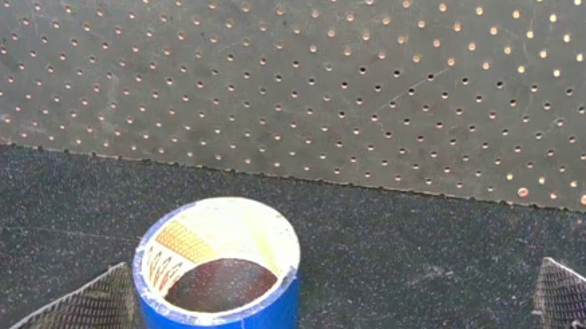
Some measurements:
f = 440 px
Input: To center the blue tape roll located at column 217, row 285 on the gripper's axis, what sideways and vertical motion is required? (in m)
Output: 0.078m to the left, then 0.145m down
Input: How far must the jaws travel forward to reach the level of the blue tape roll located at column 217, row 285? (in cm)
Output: approximately 12.6cm
